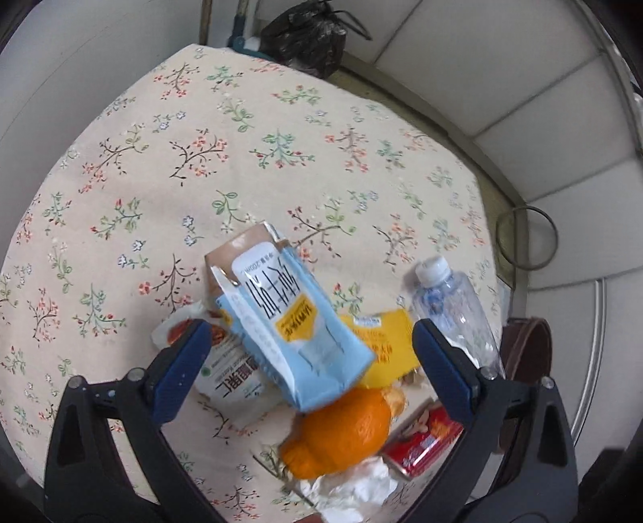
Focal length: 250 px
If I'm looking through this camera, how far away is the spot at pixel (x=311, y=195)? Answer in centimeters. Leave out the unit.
20.6
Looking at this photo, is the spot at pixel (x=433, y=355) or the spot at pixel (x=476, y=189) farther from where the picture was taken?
spot at pixel (x=476, y=189)
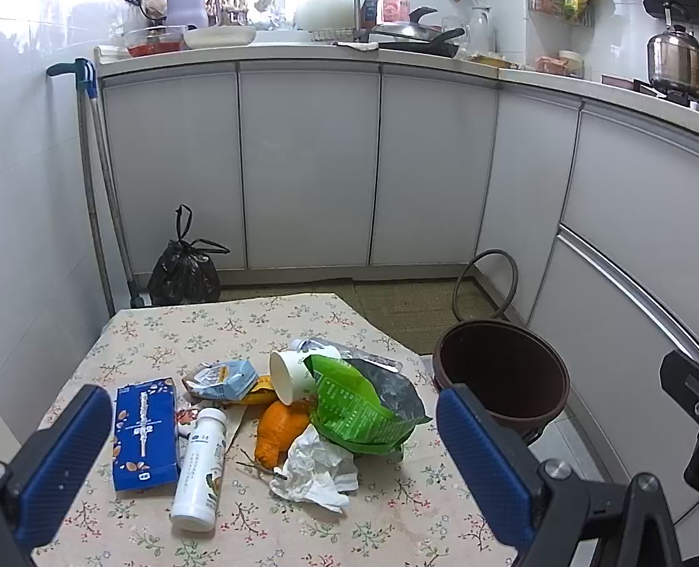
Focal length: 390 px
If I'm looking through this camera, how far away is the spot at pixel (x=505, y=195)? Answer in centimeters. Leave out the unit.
112.8
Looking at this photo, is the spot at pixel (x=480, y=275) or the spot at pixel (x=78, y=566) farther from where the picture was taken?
spot at pixel (x=480, y=275)
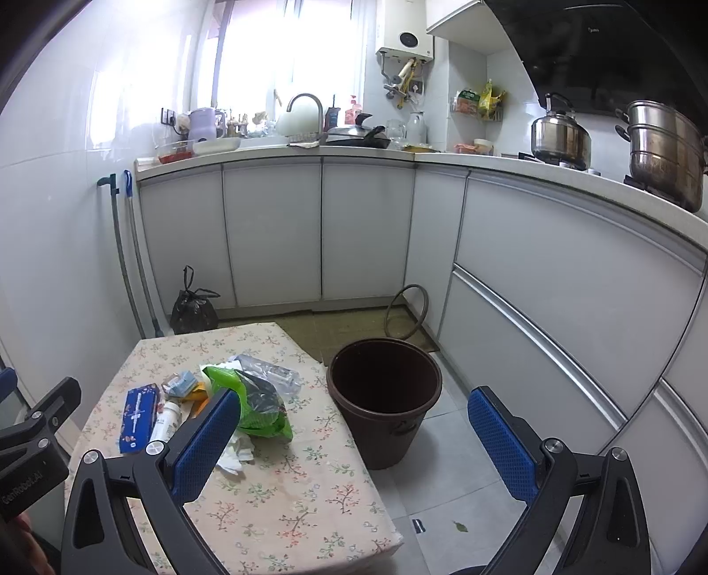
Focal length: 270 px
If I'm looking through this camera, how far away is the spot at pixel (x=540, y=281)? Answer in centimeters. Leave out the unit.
51.5
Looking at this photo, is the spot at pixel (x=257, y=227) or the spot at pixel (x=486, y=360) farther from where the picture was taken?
spot at pixel (x=257, y=227)
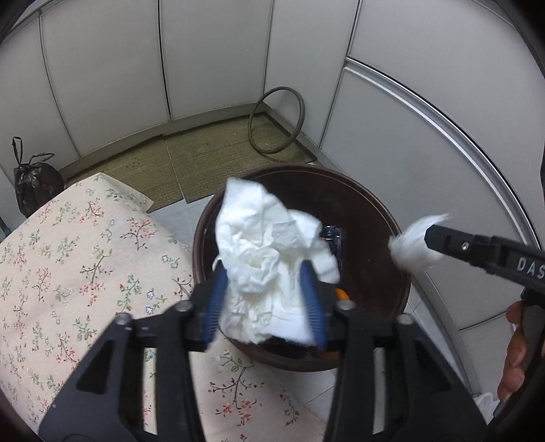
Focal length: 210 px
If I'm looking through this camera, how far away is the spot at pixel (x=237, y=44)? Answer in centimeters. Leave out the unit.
55.8
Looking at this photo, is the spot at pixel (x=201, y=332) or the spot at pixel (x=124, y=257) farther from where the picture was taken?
spot at pixel (x=124, y=257)
